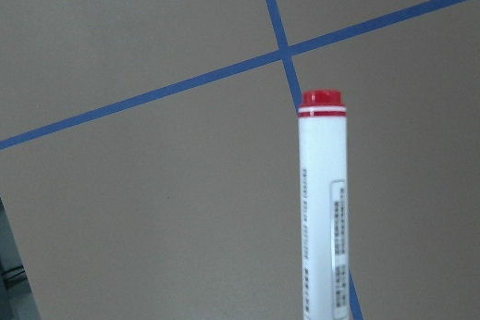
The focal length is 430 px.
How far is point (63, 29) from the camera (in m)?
0.47
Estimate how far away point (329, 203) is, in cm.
12.4
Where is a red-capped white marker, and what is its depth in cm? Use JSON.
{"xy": [323, 231], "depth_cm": 12.5}
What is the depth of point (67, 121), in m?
0.49
